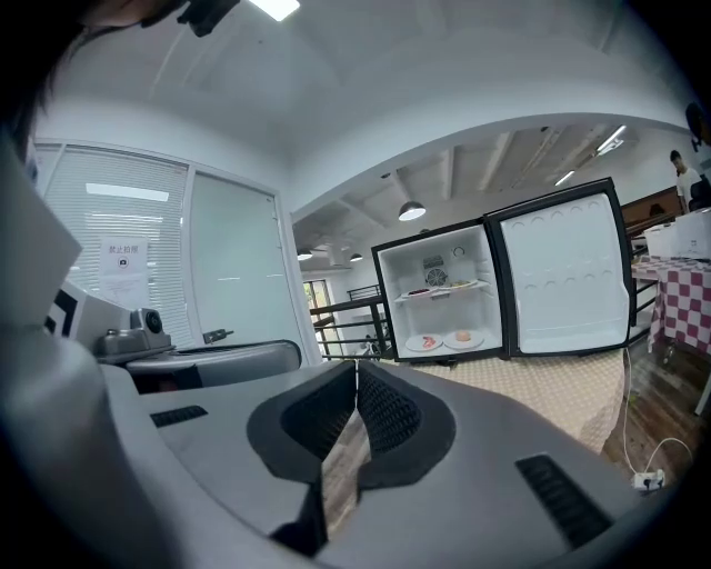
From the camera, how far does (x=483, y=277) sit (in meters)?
0.540

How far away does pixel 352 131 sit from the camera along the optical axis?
1.486m

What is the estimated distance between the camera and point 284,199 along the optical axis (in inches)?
72.29

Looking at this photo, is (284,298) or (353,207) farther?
(353,207)

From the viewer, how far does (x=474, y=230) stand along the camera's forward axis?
0.480m

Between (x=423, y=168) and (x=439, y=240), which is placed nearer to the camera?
(x=439, y=240)

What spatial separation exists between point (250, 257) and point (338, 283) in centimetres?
415.7

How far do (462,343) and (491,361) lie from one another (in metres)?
0.122

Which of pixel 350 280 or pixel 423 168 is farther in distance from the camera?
pixel 350 280

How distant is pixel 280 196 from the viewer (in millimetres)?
1781

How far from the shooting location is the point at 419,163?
322.1 centimetres

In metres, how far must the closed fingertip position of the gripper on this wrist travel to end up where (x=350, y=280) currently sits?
5.432

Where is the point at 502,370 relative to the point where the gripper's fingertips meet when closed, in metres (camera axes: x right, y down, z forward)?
(0.463, 0.231, 0.286)

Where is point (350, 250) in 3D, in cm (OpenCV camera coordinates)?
(-22.8, -98.2, 549.7)

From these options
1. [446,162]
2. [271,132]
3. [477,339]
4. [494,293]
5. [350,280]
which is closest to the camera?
[494,293]

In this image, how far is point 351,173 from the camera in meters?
1.497

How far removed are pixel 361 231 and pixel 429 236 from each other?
4.911m

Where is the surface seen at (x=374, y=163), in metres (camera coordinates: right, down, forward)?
(0.164, -1.086, 1.384)

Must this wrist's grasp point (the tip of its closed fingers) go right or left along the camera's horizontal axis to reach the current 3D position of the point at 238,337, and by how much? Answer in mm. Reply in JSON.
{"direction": "left", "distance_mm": 930}

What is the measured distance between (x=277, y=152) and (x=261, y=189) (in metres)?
0.795

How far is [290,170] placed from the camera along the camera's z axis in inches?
75.88

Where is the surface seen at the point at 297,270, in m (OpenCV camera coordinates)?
(-0.658, -0.106, 1.775)

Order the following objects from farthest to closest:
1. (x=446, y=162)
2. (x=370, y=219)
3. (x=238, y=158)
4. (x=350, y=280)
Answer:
(x=350, y=280), (x=370, y=219), (x=446, y=162), (x=238, y=158)

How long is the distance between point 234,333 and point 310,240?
380.9 centimetres

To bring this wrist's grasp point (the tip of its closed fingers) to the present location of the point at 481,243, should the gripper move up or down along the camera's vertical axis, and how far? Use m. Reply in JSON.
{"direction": "up", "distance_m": 0.175}

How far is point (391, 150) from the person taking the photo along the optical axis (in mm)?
1302

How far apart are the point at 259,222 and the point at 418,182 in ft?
13.245
